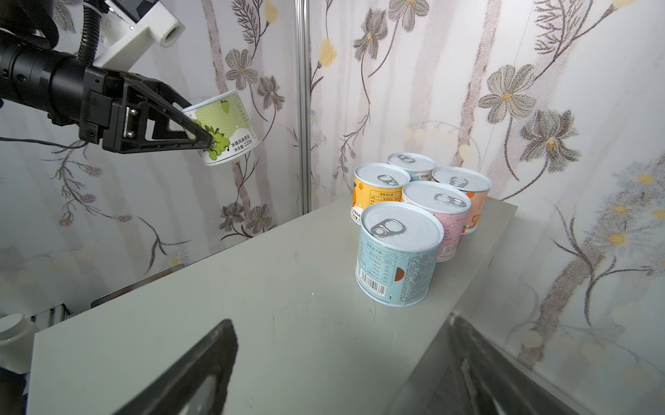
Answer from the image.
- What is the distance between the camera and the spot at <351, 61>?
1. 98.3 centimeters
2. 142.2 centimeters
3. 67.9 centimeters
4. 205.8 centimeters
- 3
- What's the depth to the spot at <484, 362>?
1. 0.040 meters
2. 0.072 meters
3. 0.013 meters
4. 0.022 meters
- 2
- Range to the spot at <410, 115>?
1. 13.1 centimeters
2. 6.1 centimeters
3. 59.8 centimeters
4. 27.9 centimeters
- 3
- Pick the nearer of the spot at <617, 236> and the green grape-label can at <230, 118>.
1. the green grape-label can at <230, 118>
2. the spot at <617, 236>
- 1
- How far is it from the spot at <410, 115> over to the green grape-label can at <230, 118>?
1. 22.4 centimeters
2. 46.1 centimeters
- 2
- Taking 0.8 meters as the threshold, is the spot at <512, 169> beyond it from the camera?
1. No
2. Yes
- 1
